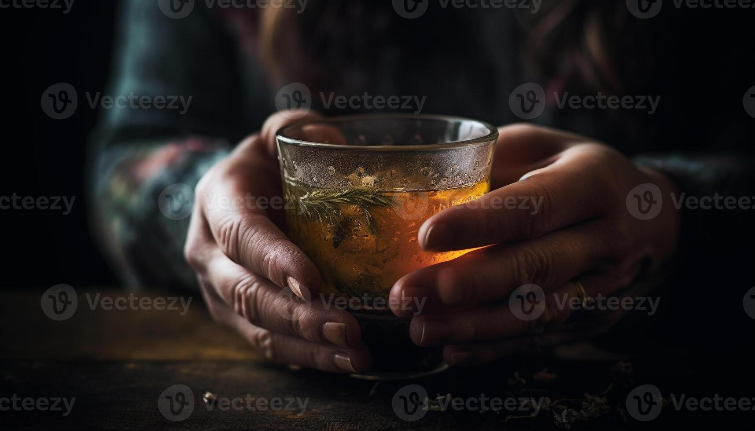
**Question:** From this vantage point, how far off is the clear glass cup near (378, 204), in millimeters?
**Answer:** Estimated at 304 mm.

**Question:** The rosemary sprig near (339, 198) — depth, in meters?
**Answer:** Approximately 0.307 m.

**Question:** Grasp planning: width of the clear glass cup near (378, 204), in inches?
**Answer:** It's about 3.1 in across.

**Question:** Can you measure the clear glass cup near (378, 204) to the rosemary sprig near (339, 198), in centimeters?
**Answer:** Around 1.6 cm, point to point.

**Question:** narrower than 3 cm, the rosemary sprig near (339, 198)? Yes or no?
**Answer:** yes

